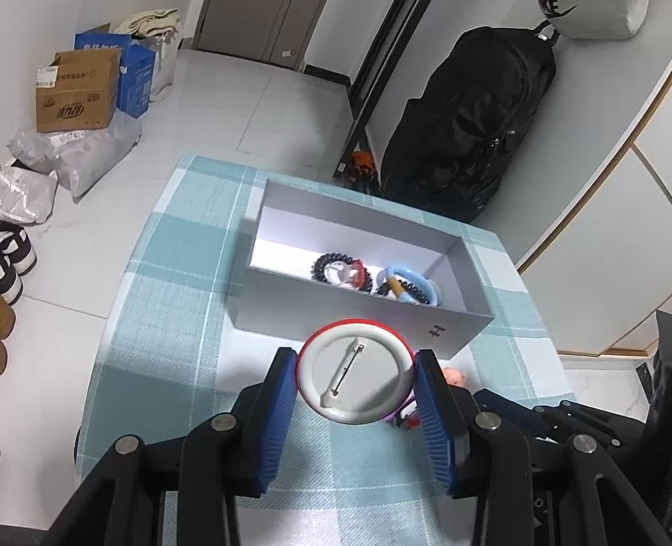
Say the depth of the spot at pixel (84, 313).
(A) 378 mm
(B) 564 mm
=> (B) 564 mm
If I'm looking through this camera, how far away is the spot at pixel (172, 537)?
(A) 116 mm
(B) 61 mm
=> (A) 116 mm
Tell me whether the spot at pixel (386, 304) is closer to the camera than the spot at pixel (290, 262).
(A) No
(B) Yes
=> (B) Yes
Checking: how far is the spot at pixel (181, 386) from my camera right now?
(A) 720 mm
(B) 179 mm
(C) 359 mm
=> (B) 179 mm
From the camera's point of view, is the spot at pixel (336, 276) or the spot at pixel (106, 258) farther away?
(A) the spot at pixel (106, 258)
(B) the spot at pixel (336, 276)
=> (A) the spot at pixel (106, 258)
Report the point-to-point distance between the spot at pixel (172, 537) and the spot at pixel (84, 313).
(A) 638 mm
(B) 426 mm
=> (A) 638 mm
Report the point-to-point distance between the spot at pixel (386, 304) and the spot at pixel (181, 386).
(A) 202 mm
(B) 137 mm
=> (B) 137 mm
